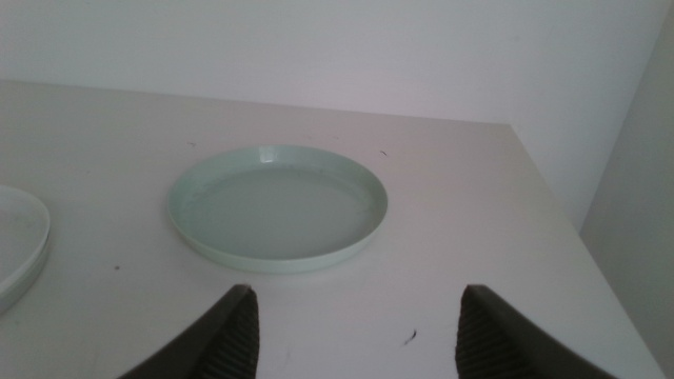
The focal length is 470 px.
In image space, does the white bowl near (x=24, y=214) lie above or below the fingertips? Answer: above
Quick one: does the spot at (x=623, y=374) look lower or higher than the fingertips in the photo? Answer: lower
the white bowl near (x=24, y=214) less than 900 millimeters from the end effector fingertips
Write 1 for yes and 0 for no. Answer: 1
